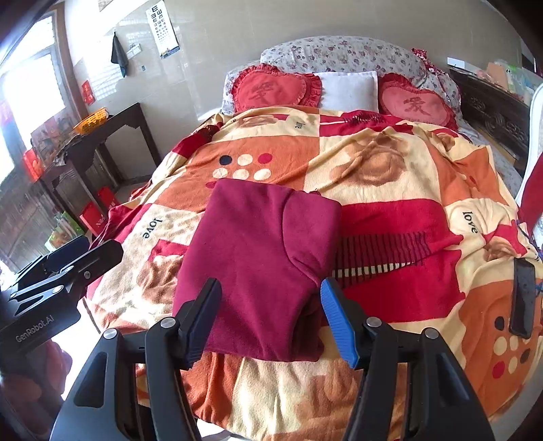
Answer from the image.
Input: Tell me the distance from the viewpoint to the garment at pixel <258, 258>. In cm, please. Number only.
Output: 23.4
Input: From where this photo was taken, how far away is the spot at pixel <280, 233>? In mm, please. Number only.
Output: 255
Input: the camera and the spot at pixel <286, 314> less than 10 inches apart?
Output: Yes.
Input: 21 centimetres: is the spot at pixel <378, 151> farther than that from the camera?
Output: Yes.
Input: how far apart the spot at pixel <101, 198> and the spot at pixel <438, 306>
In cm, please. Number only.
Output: 186.5
